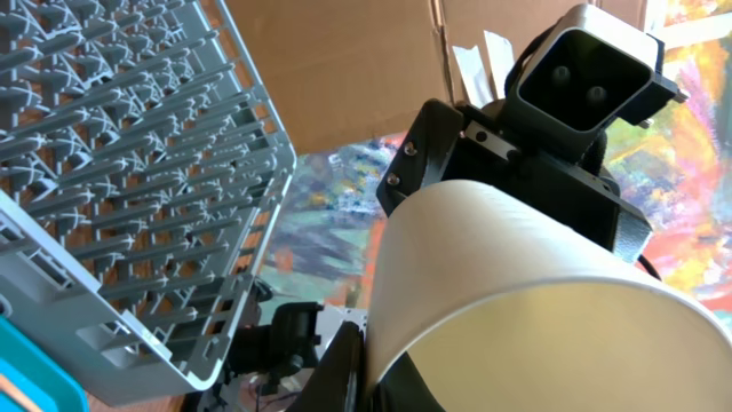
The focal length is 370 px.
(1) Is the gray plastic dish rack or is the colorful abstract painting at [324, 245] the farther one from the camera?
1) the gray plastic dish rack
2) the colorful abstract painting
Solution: 2
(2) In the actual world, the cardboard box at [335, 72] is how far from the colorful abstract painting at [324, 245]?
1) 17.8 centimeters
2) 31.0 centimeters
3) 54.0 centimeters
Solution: 3
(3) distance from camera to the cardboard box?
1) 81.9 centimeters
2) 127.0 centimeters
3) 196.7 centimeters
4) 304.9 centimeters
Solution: 1
